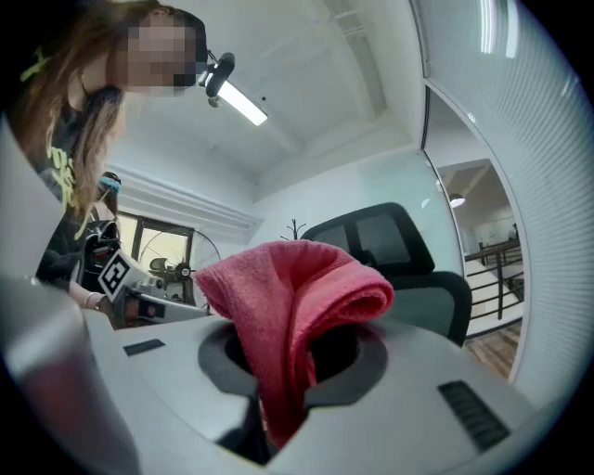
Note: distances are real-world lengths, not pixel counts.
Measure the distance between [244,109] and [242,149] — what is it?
1.283 m

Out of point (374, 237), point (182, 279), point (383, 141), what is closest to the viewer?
point (374, 237)

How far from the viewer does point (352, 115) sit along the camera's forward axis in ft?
6.382

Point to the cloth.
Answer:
[288,287]

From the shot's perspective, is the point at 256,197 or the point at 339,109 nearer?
the point at 339,109

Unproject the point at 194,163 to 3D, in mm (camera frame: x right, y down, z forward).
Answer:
(-1816, -1243, 1989)

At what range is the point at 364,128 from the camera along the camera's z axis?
1.906 m

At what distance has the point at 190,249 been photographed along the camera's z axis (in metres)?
2.056

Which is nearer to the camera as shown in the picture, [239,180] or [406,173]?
[406,173]

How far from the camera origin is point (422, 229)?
119.0 centimetres

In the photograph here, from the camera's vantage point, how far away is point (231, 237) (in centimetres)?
265.2

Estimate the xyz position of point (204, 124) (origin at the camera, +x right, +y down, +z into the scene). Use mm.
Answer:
(-1566, -1847, 1742)

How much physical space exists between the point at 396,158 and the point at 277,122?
1885mm

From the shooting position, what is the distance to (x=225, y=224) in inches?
100.03

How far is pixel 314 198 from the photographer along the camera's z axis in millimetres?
2093

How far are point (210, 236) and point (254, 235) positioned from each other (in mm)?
843

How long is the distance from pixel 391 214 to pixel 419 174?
1711 mm

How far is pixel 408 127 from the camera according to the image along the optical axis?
127.7 cm
